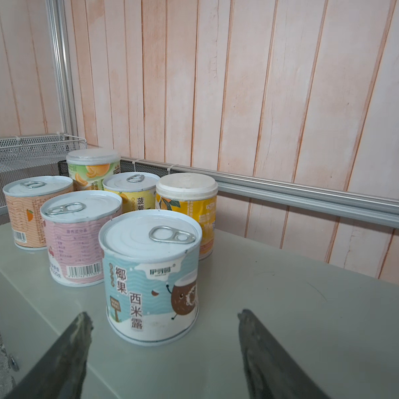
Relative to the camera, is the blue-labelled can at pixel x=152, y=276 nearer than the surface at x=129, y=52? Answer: Yep
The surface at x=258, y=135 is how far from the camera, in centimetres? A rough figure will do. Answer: 44 centimetres.
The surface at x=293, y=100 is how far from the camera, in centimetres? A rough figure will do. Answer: 40 centimetres or so.
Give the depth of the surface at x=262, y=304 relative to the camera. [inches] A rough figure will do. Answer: 8 inches or so.
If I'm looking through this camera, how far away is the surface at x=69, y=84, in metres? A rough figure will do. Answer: About 0.60 metres from the camera.
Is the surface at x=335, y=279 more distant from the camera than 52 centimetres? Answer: Nope
